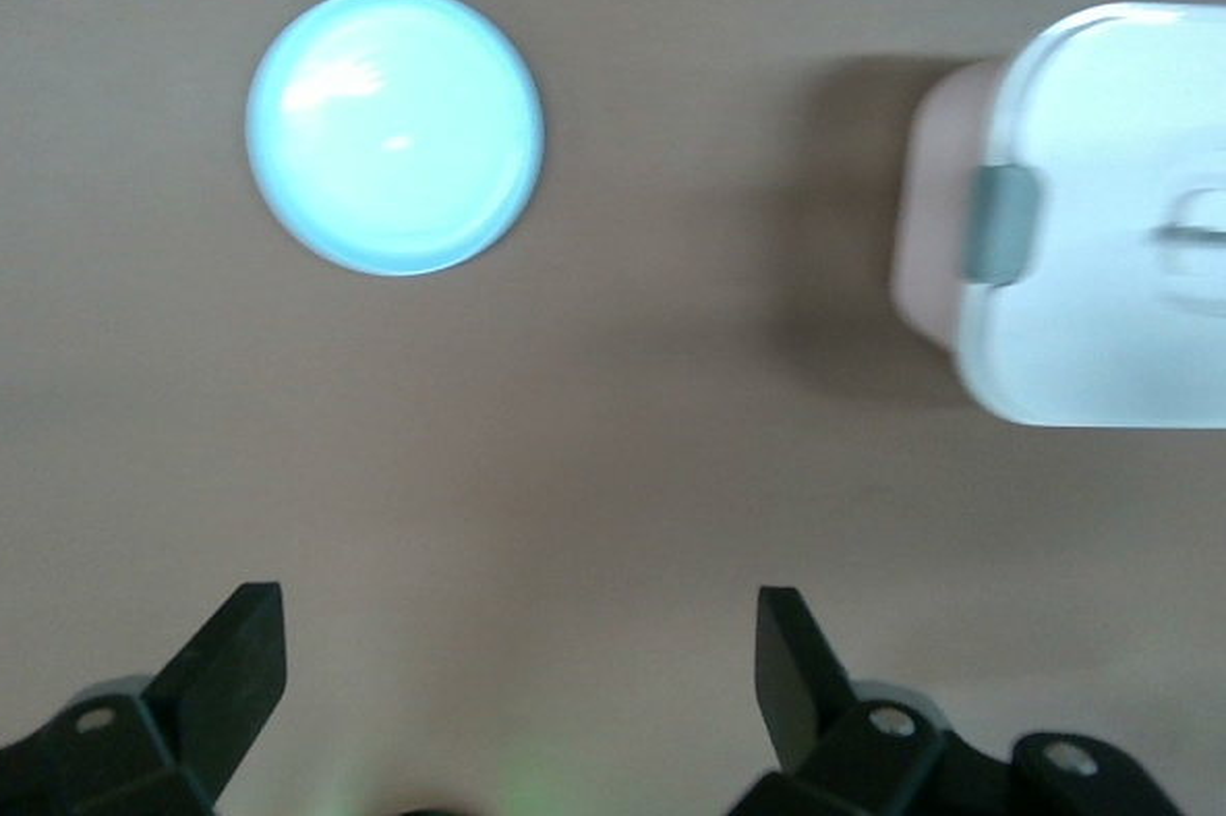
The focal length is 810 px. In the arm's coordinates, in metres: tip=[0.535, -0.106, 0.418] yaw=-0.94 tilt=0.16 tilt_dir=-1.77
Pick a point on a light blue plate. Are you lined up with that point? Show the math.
Light blue plate: pixel (394, 131)
Going straight down, the gripper lands at: (489, 295)
Gap right in the image ≈ -0.058 m
Gap up in the image ≈ 0.114 m
Image right, in the arm's axes = (cos(yaw), sin(yaw)) = (cos(-0.94), sin(-0.94)) = (0.590, -0.808)
Image up, in the arm's axes = (-sin(yaw), cos(yaw)) = (0.808, 0.590)
Move = gap right × image right + gap up × image up = -0.058 × (0.590, -0.808) + 0.114 × (0.808, 0.590) = (0.058, 0.114) m
Goal = tip + move = (0.535, -0.106) + (0.058, 0.114) = (0.593, 0.008) m
Distance to move = √(0.058² + 0.114²) = 0.128 m
Lined up (within 0.02 m)? 0.128 ≥ 0.02, so no
